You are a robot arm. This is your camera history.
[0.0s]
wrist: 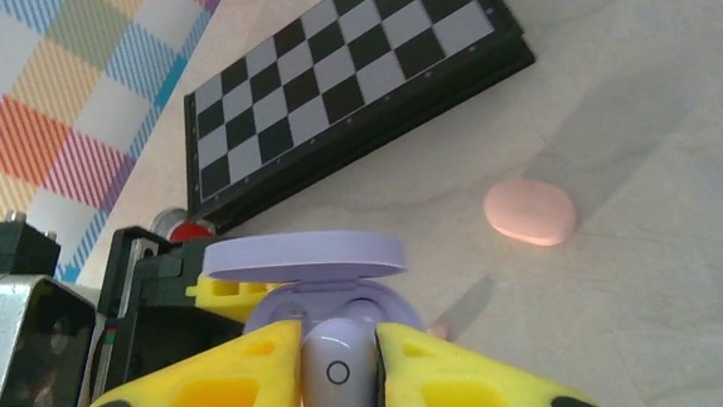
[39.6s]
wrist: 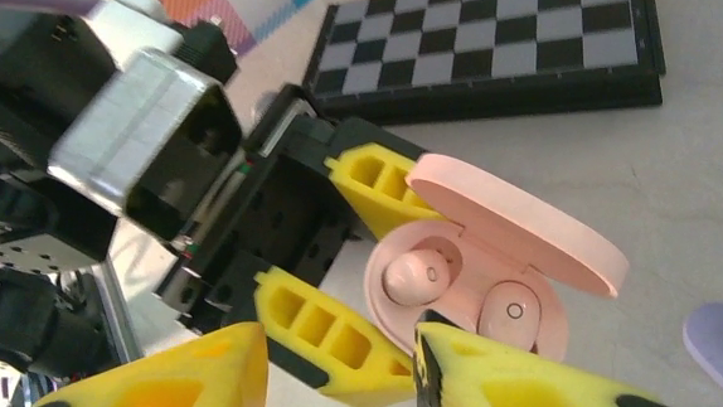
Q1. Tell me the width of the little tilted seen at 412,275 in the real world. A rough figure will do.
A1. 2 cm

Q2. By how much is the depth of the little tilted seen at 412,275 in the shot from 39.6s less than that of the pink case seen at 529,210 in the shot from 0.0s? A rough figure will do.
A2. 20 cm

